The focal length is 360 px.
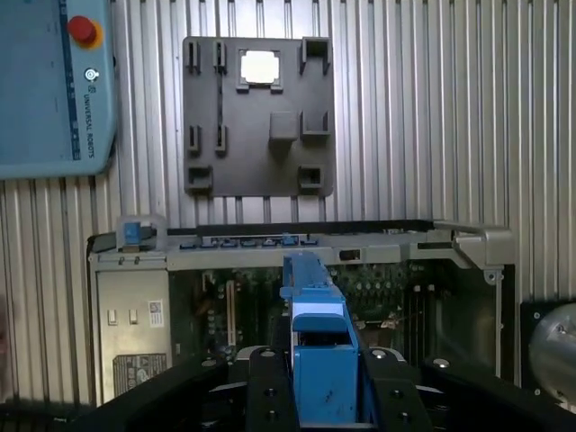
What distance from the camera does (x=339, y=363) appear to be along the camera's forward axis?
108 mm

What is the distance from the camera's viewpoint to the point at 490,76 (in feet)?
1.692

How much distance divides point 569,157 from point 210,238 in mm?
545

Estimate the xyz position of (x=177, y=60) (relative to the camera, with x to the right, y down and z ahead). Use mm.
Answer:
(-151, -219, 483)

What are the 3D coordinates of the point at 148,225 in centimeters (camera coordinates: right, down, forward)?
(-14.2, 0.5, 36.1)

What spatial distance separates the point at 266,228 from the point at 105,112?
25.2 centimetres

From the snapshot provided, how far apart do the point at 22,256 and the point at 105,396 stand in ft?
0.902

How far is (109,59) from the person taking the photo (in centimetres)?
44.1

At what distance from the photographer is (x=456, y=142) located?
51.5 centimetres

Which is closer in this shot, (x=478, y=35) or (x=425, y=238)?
(x=425, y=238)

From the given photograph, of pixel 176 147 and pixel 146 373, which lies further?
pixel 176 147

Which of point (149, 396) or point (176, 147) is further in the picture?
point (176, 147)

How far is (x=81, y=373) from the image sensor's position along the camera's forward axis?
0.503 meters

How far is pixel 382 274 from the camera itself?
0.499 m

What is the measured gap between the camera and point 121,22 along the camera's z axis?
0.477m

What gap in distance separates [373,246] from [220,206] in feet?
0.779

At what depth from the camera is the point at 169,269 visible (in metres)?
0.329
